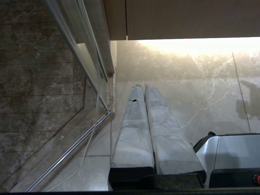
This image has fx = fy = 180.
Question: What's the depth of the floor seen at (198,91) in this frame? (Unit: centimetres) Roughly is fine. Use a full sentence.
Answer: From where the picture was taken, the floor seen at (198,91) is about 81 cm away.

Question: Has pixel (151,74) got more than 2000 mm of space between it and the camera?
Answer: No

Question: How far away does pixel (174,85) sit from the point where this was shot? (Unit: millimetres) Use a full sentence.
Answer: Seen from the camera, pixel (174,85) lies at a depth of 816 mm.

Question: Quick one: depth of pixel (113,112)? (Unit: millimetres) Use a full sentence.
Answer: Pixel (113,112) appears at a camera distance of 740 mm.

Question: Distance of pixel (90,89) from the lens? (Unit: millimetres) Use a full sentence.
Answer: Looking through the camera, pixel (90,89) is about 785 mm away.

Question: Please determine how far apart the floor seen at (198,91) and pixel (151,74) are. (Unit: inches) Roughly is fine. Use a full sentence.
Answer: The segment joining the floor seen at (198,91) and pixel (151,74) has a length of 9 in.

